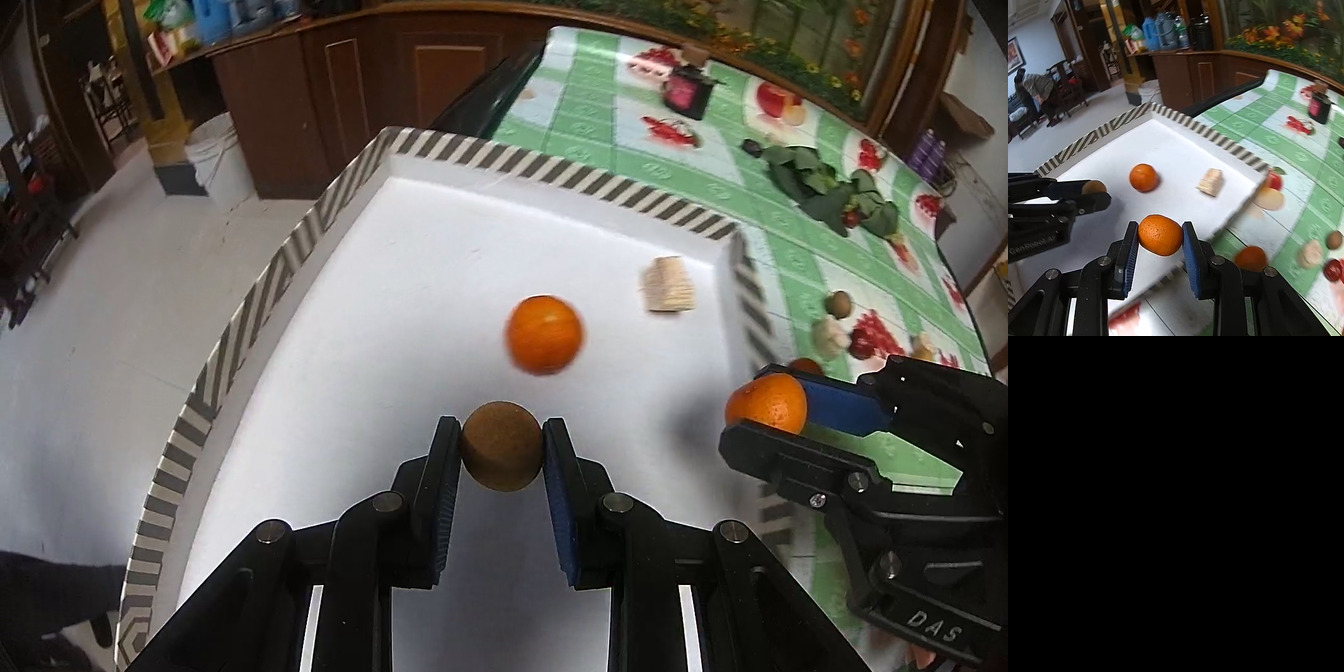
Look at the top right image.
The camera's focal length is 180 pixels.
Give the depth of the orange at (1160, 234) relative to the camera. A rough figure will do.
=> Estimated at 10 cm.
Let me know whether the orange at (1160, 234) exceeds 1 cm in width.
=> Yes
